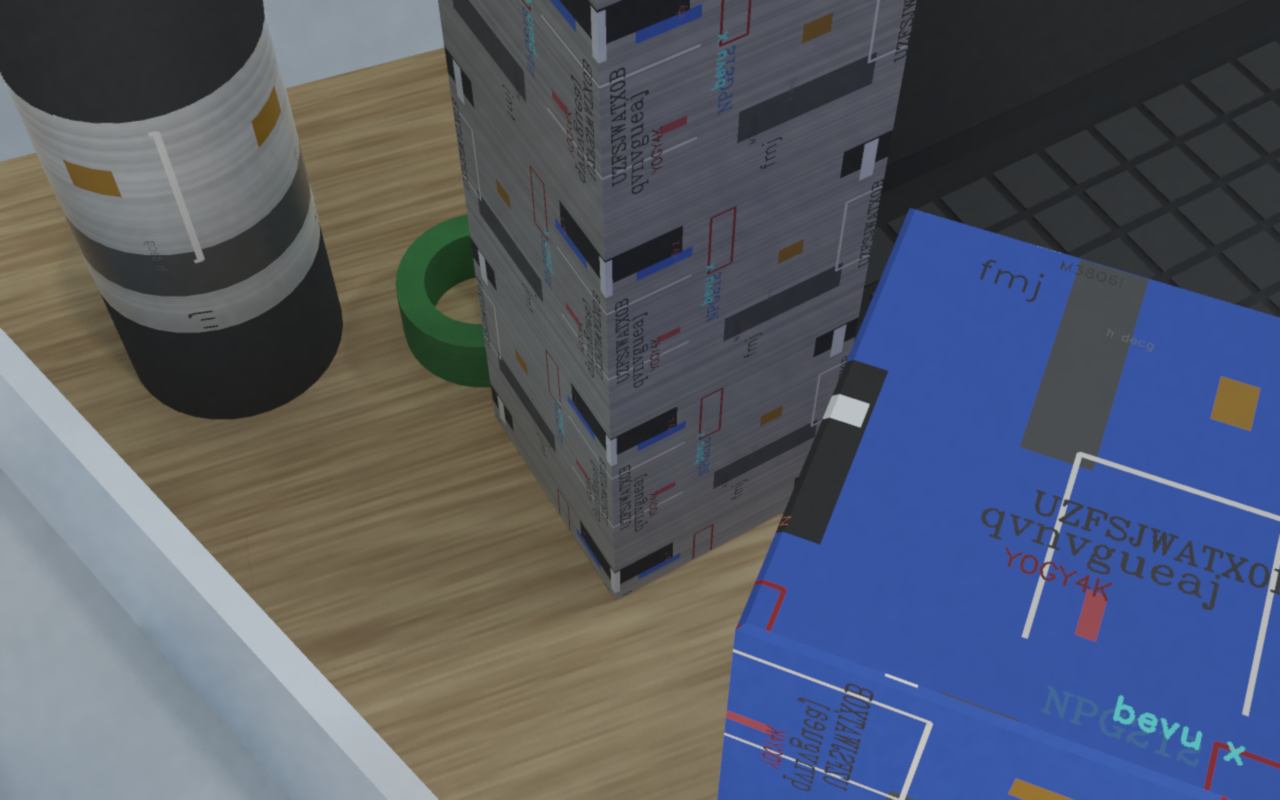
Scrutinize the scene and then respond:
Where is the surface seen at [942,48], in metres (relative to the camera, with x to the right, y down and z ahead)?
(0.085, -0.099, 0.451)

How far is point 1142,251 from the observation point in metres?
0.456

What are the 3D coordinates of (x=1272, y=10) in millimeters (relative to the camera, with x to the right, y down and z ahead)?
(203, -125, 512)

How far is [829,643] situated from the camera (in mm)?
160

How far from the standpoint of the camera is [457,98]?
13.20 inches

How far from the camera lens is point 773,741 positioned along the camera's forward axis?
0.591 ft

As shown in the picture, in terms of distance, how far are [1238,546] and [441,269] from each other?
0.316 meters

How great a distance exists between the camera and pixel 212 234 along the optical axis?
1.244 feet

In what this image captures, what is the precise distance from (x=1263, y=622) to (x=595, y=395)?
0.637 feet

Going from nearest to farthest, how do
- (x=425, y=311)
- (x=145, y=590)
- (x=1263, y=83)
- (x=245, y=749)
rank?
(x=145, y=590), (x=245, y=749), (x=425, y=311), (x=1263, y=83)

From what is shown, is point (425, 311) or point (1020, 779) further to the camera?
point (425, 311)

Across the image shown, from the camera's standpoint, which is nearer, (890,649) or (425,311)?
(890,649)

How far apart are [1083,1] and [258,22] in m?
0.244

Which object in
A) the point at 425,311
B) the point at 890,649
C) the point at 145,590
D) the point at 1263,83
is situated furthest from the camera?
the point at 1263,83

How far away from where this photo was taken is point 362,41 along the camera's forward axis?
1.490m

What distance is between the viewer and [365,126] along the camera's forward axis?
501 millimetres

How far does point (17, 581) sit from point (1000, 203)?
0.949ft

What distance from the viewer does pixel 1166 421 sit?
0.175 metres

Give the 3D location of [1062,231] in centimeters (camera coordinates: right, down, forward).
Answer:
(12.2, -4.8, 46.0)

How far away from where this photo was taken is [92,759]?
381 millimetres

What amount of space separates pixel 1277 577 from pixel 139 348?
32.5cm

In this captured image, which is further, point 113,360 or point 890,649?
point 113,360

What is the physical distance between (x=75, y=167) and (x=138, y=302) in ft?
0.159
